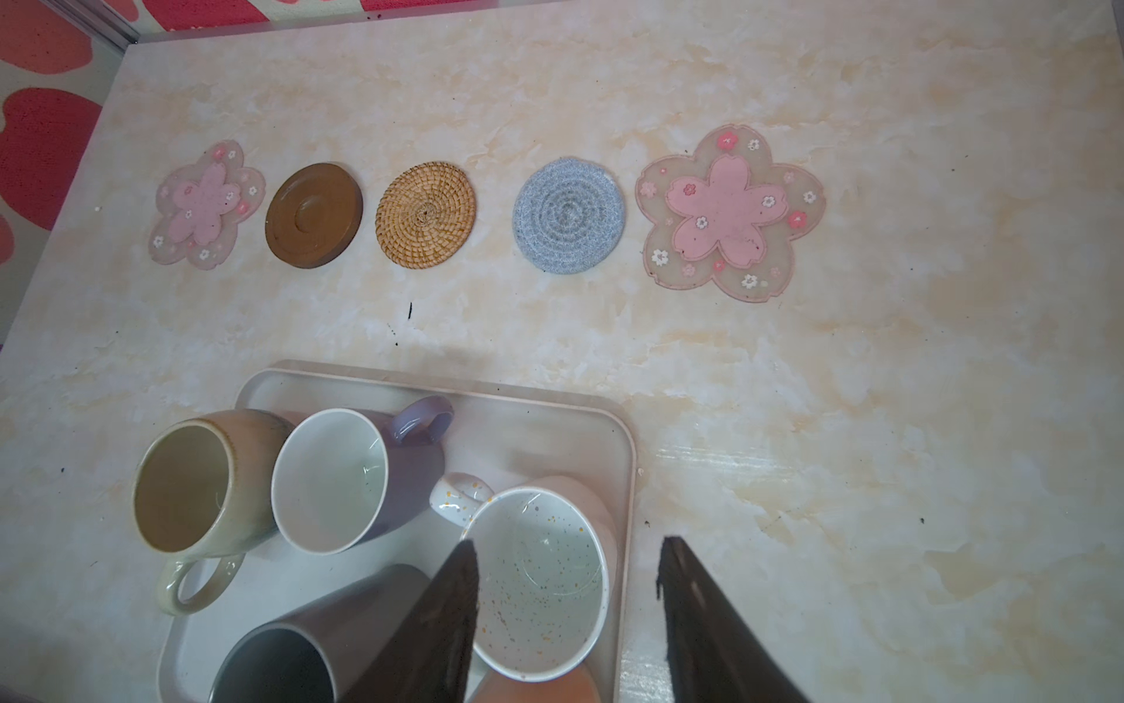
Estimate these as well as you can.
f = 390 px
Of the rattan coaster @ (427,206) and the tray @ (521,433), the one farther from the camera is the rattan coaster.
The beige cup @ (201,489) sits 30.7 centimeters from the camera.
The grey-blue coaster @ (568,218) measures 10.4 centimeters across.
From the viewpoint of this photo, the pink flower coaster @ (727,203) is 33.9 centimeters away.
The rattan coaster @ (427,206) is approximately 10.8 centimeters in width.
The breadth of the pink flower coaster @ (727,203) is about 14.4 centimeters.
